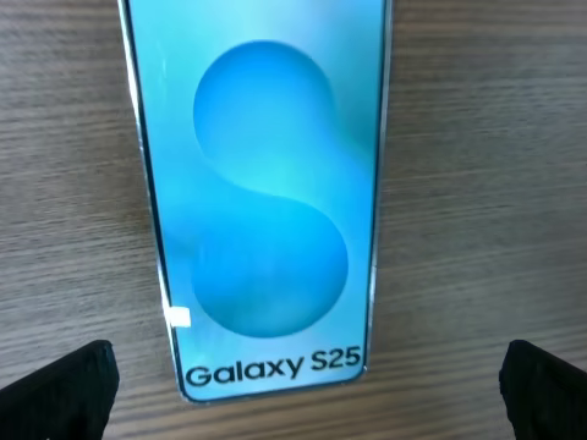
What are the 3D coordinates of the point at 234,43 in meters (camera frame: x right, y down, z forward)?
(-0.015, -0.045, 0.101)

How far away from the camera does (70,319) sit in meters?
0.131

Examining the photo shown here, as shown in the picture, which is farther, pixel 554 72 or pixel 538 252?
pixel 538 252

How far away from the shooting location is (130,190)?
4.73 inches

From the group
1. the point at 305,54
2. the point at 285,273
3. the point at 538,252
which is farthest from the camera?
the point at 538,252

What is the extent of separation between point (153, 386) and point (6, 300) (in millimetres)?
56

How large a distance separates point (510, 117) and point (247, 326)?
0.116 metres

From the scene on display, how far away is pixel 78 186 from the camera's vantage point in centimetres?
11.7

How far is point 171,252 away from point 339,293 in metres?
0.055

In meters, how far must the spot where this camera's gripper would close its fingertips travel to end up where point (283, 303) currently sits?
0.035

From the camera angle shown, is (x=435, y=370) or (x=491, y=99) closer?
(x=491, y=99)

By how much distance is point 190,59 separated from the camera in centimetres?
10.0

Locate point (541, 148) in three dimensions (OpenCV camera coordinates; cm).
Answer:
(9.2, -2.7, 14.2)

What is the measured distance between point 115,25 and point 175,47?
0.79 inches

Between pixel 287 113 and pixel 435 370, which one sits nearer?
pixel 287 113

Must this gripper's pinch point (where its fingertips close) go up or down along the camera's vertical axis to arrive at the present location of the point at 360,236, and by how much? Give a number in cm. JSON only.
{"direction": "up", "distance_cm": 2.9}

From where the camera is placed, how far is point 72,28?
0.340 feet

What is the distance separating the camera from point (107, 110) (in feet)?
0.366

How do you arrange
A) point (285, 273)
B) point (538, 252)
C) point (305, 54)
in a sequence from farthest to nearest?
point (538, 252) > point (285, 273) > point (305, 54)

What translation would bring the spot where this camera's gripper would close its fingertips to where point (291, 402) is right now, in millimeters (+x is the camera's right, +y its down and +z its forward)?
(-4, 41, 66)

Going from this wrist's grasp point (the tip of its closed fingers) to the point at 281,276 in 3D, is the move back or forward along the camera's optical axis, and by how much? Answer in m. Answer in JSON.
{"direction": "forward", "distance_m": 0.030}

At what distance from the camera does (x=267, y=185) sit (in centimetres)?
11.4

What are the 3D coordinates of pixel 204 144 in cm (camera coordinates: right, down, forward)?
(-2.4, -2.0, 10.8)

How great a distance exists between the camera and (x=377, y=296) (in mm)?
151

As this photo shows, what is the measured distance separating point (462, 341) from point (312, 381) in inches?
2.77

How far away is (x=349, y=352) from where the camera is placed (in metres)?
0.144

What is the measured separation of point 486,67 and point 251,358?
12.5 cm
